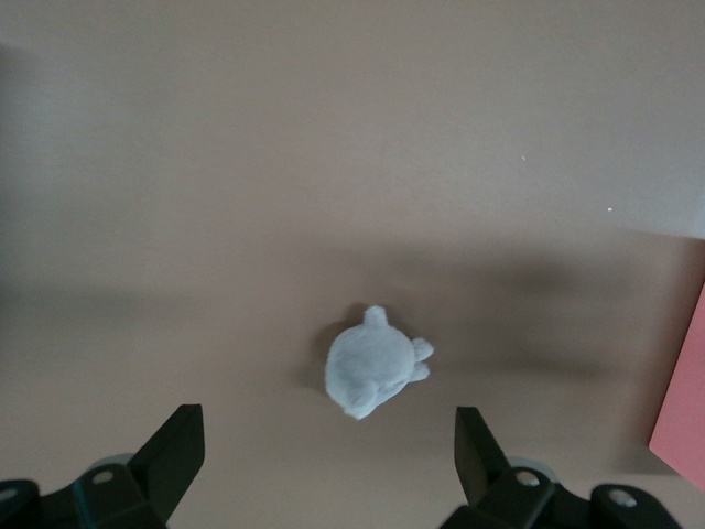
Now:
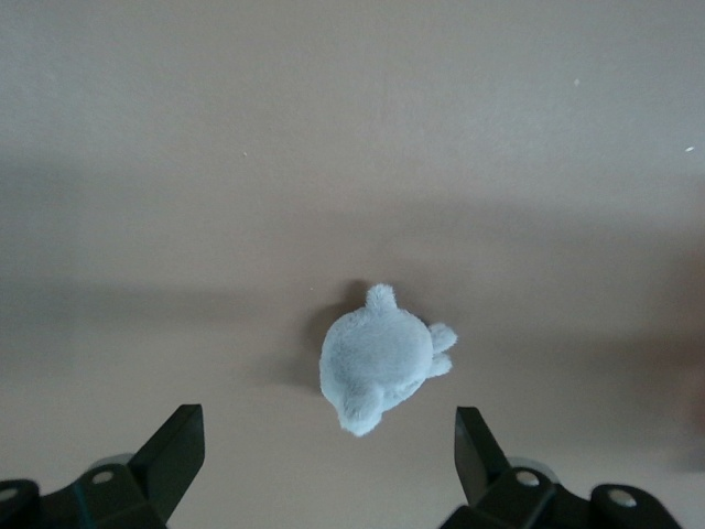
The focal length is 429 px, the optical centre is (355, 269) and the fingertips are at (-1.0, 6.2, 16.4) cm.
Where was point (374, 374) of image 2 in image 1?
[370, 373]
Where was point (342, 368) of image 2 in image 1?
[345, 369]
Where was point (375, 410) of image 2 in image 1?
[371, 400]
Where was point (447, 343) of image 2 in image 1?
[426, 353]
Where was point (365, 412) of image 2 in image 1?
[364, 400]
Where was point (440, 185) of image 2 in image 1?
[421, 232]
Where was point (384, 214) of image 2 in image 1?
[379, 252]
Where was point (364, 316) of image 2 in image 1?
[362, 330]
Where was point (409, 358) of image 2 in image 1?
[396, 362]
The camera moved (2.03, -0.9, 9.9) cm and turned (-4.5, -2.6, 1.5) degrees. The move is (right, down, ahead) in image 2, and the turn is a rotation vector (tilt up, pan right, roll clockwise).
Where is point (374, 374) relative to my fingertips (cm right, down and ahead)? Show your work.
Match in image 1: (370, 373)
Lens distortion: small
Corrected for the turn = (370, 373) rotated by (4.5, 2.6, -1.5) degrees = (391, 337)
Parallax in y = 337 - 374 = -37 px
Pixels from centre = 337 - 269 = 68 px
Depth = (focal length * move down - pixels from centre * move ahead) / parallax = (429 * (-0.9) - 68 * 9.9) / (-37) = (-386.1 - 673.2) / (-37) = -1059.3 / (-37) = 28.6 cm
Right of the camera = (x - centre x) * depth / focal length = (374 - 355) * 28.6 / 429 = 1.3 cm
Down from the camera = (y - centre y) * depth / focal length = (374 - 269) * 28.6 / 429 = 7.0 cm
From the fingertips = (right, down, depth) - fingertips = (1.3, 7.0, 28.6) - (-1.0, 6.2, 16.4) = (2.3, 0.8, 12.2) cm
Between the fingers? no
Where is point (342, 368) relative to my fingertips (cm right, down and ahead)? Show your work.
Match in image 1: (345, 369)
Lens distortion: small
Corrected for the turn = (345, 369) rotated by (4.5, 2.6, -1.5) degrees = (367, 334)
Parallax in y = 334 - 368 = -34 px
Pixels from centre = 334 - 269 = 65 px
Depth = (focal length * move down - pixels from centre * move ahead) / parallax = (429 * (-0.9) - 65 * 9.9) / (-34) = (-386.1 - 643.5) / (-34) = -1029.6 / (-34) = 30.3 cm
Right of the camera = (x - centre x) * depth / focal length = (342 - 355) * 30.3 / 429 = -0.9 cm
Down from the camera = (y - centre y) * depth / focal length = (368 - 269) * 30.3 / 429 = 7.0 cm
From the fingertips = (right, down, depth) - fingertips = (-0.9, 7.0, 30.3) - (-1.0, 6.2, 16.4) = (0.1, 0.8, 13.9) cm
Between the fingers? no
